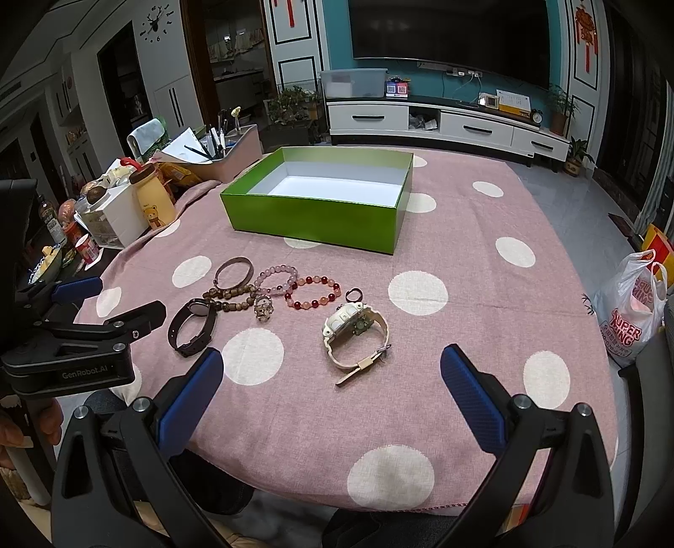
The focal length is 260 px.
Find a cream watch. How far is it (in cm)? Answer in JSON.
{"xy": [354, 318], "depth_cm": 24.3}
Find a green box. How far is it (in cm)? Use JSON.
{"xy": [359, 191], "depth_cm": 46.7}
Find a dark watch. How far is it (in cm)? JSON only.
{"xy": [197, 307], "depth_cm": 28.8}
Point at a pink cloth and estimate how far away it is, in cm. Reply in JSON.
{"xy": [389, 440], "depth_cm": 18.6}
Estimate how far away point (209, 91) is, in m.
2.042
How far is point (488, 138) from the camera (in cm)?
150.3
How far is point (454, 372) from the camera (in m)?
0.096
